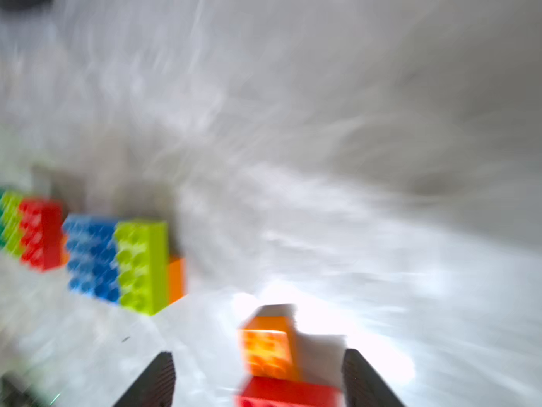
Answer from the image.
To close the gap between the small orange plastic brick at pixel (x=267, y=334) and the orange lego brick at pixel (x=177, y=276) by moving only the small orange plastic brick at pixel (x=267, y=334), which way should the arm slide it in the image, left or right?
A: left
B: right
Answer:
A: left
Is the orange lego brick at pixel (x=177, y=276) inside a full-height crop that spans from the image's left edge to the gripper?
A: yes
B: no
Answer:
A: yes
